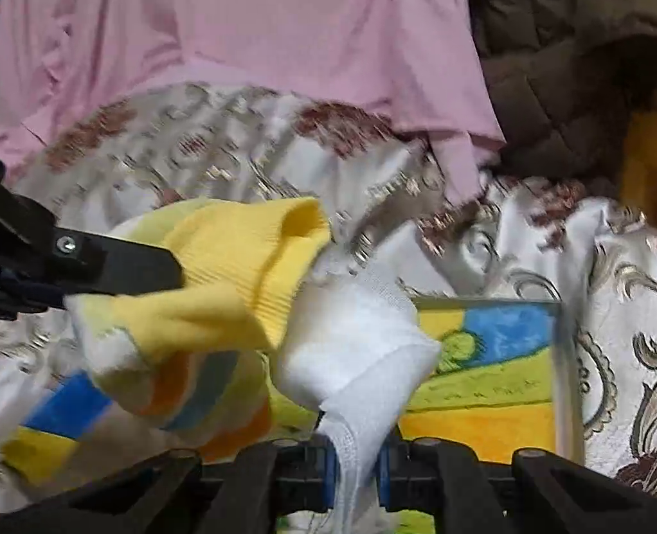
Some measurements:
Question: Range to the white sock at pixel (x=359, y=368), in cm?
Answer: around 13.6cm

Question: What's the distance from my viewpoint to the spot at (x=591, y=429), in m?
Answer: around 0.219m

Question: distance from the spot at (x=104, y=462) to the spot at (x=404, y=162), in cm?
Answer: around 42.7cm

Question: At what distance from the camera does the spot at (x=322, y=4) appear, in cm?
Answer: around 81.6cm

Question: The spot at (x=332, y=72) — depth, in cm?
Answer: around 82.6cm

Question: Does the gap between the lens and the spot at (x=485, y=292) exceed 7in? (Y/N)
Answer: Y

